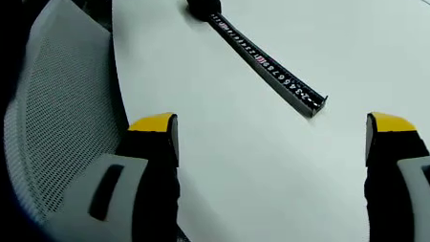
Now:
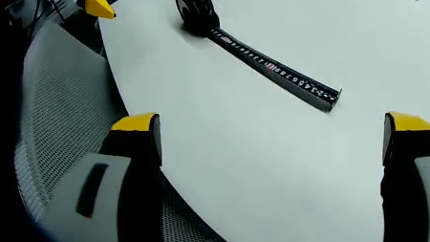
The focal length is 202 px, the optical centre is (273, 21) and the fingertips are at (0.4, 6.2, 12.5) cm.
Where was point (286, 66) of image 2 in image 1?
[275, 61]
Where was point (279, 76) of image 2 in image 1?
[266, 71]
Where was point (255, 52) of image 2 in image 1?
[248, 42]
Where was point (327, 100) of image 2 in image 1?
[309, 106]
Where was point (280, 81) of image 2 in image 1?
[266, 77]
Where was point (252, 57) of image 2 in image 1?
[245, 47]
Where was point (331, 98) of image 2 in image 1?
[314, 104]
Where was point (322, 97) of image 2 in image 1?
[305, 101]
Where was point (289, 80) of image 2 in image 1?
[275, 77]
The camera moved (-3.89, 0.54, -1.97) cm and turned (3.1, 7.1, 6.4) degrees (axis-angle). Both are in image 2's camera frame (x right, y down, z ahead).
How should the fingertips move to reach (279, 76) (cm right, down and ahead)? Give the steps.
Same point in image 1: (266, 71)
Lens distortion: small
Corrected for the turn = (266, 71) rotated by (-3.1, -7.1, -6.4) degrees = (247, 85)
Parallax in x = 247 - 279 = -32 px
Pixels from centre = 247 - 273 = -26 px
Depth = (focal length × move right - pixels from centre × move ahead) / parallax = (202 × (-3.89) - (-26) × (-1.97)) / (-32) = (-785.78 - 51.22) / (-32) = -837 / (-32) = 26.2 cm
Right of the camera ≈ 0.7 cm
Down from the camera ≈ 7.3 cm
Offset = (right, down, depth) - fingertips = (0.7, 7.3, 26.2) - (0.4, 6.2, 12.5) = (0.3, 1.1, 13.7) cm
If I closed now, would that point be between the fingertips? no
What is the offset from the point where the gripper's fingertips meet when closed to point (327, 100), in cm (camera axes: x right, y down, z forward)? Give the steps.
Same point in image 1: (309, 106)
Lens distortion: small
Corrected for the turn = (309, 106) rotated by (-3.1, -7.1, -6.4) degrees = (294, 114)
Parallax in x = 294 - 327 = -33 px
Pixels from centre = 294 - 273 = 21 px
Depth = (focal length × move right - pixels from centre × move ahead) / parallax = (202 × (-3.89) - 21 × (-1.97)) / (-33) = (-785.78 - (-41.37)) / (-33) = -744.41 / (-33) = 22.6 cm
Right of the camera ≈ 6.5 cm
Down from the camera ≈ 9.6 cm
Offset = (right, down, depth) - fingertips = (6.5, 9.6, 22.6) - (0.4, 6.2, 12.5) = (6.1, 3.4, 10.1) cm
If I closed now, would that point be between the fingertips? no
